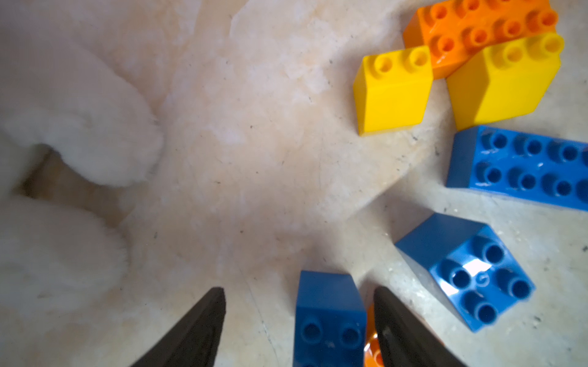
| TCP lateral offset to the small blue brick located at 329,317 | Right 1.3 cm. |
